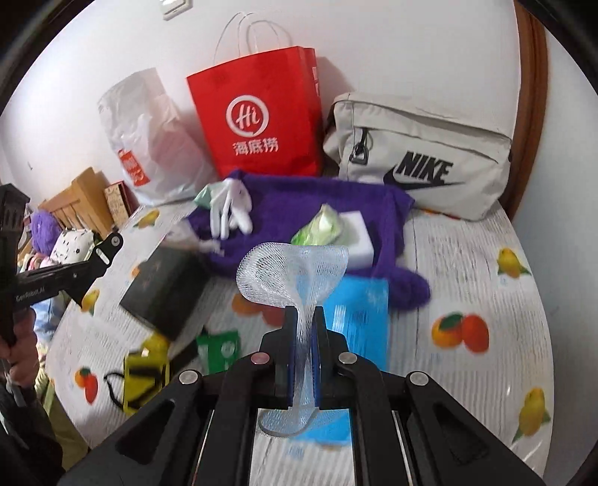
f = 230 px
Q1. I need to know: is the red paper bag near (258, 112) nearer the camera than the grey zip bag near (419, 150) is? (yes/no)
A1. no

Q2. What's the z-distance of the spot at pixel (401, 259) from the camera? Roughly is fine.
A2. 30 cm

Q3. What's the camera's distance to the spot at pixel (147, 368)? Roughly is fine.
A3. 20 cm

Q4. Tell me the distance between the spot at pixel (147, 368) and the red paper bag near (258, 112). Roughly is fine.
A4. 43 cm

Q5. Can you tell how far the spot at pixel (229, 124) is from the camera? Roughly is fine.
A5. 37 cm

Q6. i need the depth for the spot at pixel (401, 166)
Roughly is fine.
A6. 32 cm

